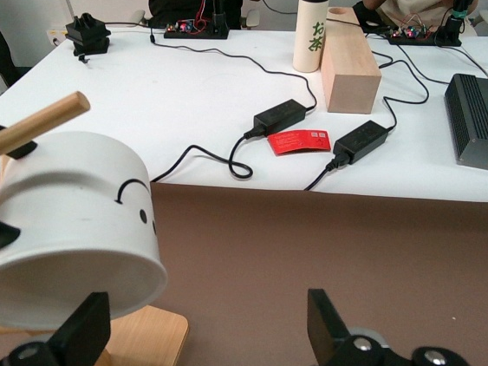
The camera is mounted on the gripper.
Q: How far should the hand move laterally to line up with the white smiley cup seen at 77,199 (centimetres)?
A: Left 6.6cm.
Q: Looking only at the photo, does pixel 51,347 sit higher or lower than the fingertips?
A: Lower.
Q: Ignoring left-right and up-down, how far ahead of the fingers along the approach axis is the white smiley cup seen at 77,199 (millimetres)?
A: ~6mm.
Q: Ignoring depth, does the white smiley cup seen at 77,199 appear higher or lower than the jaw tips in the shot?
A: Higher.
